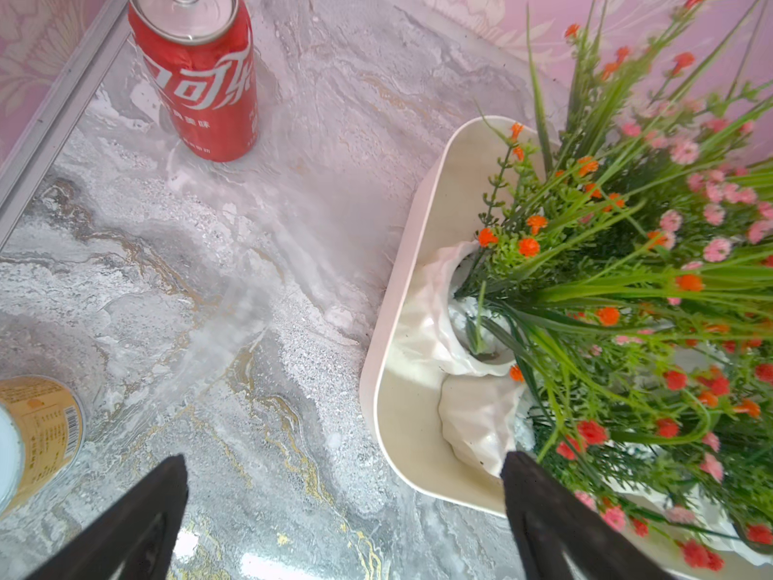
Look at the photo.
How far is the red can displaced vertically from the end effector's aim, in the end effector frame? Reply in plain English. Offset is 119 mm up.
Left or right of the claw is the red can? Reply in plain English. Left, no doubt.
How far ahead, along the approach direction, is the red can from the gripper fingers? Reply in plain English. Something like 139 mm.
